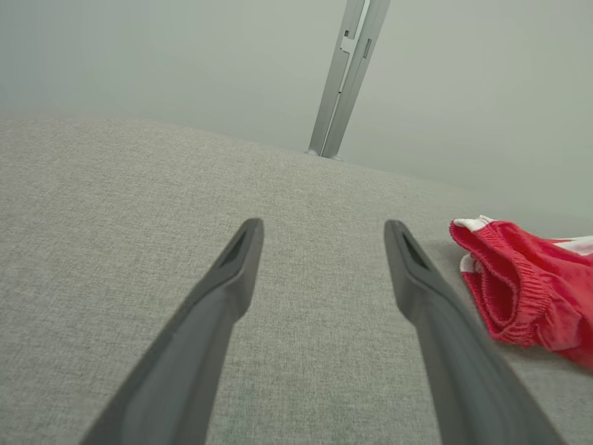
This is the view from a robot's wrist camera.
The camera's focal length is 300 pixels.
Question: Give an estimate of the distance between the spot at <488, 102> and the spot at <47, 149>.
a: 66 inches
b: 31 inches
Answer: b: 31 inches

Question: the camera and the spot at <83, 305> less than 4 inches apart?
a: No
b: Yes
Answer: a: No

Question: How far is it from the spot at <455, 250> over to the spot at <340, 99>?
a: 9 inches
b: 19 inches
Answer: b: 19 inches

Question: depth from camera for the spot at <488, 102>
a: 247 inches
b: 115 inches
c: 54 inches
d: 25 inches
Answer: d: 25 inches

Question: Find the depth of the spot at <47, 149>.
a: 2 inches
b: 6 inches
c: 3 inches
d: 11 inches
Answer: d: 11 inches

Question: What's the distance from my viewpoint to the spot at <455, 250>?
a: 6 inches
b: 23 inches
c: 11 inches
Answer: c: 11 inches

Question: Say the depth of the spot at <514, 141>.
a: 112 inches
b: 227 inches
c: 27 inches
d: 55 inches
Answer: c: 27 inches

